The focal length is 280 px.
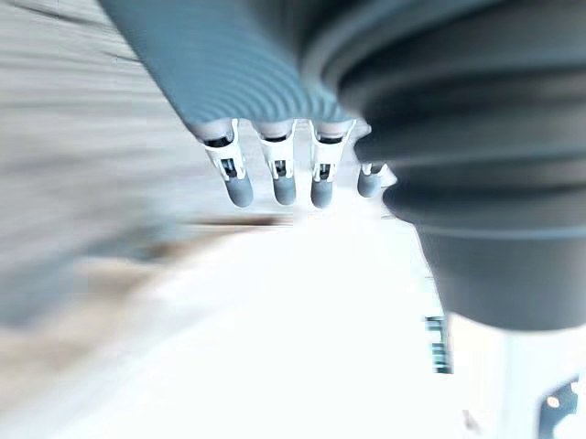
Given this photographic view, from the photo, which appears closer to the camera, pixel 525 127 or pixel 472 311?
pixel 525 127

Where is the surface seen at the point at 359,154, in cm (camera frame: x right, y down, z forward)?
(1.6, -2.0, 7.3)

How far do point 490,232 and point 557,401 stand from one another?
0.711 ft

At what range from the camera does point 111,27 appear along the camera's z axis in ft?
0.807

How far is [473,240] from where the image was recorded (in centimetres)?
6.5

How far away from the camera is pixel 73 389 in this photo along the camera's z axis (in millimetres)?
179

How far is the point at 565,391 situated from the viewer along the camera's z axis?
0.597 ft

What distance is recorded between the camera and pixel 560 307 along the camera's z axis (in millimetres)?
61

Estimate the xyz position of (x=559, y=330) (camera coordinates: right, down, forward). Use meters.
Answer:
(0.059, 0.023, 0.063)

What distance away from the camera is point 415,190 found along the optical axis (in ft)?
0.226

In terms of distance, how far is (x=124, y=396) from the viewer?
192mm

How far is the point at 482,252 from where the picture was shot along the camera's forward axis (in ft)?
0.212

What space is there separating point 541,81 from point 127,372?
25.6cm

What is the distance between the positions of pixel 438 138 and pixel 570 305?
4.7 cm

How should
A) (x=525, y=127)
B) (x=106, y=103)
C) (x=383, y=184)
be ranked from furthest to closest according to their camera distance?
1. (x=106, y=103)
2. (x=383, y=184)
3. (x=525, y=127)

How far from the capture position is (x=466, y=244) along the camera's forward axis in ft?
0.216

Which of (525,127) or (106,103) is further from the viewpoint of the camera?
(106,103)

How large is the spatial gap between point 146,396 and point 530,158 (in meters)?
0.251

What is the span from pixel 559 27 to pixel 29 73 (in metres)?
0.305

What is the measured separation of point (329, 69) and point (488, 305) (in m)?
0.069

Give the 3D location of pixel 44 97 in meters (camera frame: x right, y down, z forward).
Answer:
(-0.200, -0.102, 0.215)

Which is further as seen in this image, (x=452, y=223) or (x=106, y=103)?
(x=106, y=103)

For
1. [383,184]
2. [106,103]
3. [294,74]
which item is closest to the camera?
[294,74]
